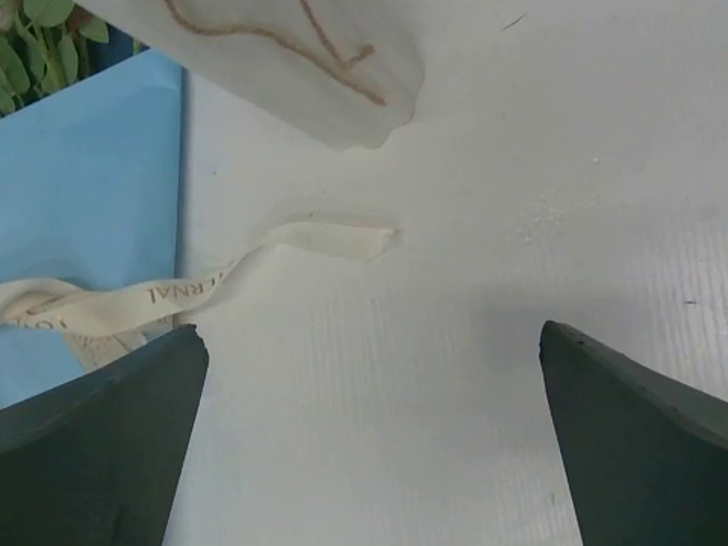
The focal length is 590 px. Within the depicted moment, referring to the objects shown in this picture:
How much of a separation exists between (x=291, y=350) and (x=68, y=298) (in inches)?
5.26

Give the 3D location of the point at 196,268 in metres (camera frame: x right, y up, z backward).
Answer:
(-0.111, 0.004, -0.392)

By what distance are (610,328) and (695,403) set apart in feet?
0.707

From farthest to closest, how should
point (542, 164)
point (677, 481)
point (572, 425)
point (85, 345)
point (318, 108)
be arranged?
1. point (85, 345)
2. point (542, 164)
3. point (318, 108)
4. point (572, 425)
5. point (677, 481)

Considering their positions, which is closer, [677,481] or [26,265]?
[677,481]

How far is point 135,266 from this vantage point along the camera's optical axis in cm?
37.8

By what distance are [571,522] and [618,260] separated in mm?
136

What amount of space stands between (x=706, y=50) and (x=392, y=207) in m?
0.179

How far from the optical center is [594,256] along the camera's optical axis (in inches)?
11.81

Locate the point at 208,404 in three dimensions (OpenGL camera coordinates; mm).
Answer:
(-101, -84, -383)

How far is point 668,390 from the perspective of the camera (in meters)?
0.097

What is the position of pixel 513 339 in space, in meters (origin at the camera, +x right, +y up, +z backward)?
(0.080, -0.035, -0.314)

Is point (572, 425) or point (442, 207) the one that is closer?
point (572, 425)

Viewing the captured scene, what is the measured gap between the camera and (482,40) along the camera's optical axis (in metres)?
0.326

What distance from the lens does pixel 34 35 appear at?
41.3cm

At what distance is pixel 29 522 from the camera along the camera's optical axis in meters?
0.076

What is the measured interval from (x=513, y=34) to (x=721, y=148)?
4.82 inches

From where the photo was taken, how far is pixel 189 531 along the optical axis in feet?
1.256

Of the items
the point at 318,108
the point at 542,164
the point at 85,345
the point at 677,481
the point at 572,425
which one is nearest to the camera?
the point at 677,481

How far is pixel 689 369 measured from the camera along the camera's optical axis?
0.922 ft

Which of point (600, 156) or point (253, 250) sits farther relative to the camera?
point (253, 250)

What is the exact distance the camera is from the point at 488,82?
1.064 feet

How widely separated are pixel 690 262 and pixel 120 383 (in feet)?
0.887
